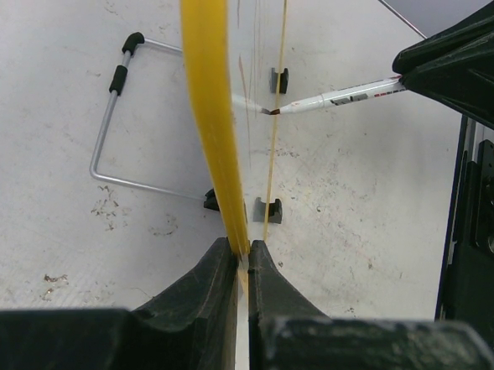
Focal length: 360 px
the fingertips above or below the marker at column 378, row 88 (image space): below
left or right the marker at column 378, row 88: right
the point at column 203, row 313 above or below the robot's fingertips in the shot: below
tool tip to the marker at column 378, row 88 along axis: 4.9 in
